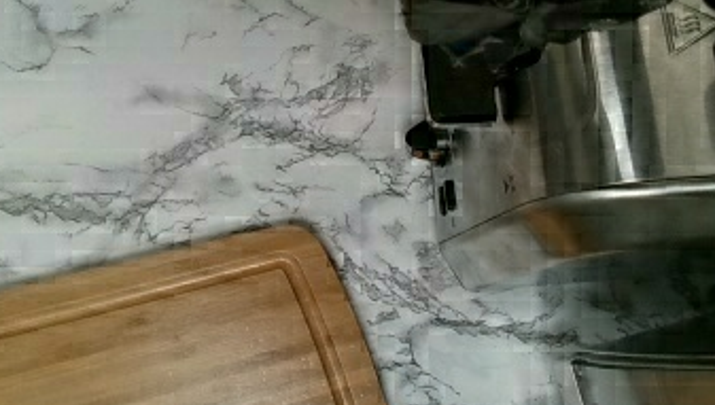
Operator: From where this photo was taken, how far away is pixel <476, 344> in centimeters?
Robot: 38.4 cm
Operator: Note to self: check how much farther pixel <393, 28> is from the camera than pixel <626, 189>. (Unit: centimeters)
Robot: 19.6 cm
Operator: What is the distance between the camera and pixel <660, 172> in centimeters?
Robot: 21.1 cm
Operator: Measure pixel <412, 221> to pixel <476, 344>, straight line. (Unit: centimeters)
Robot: 8.0 cm
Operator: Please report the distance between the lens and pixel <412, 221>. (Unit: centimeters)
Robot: 39.3 cm
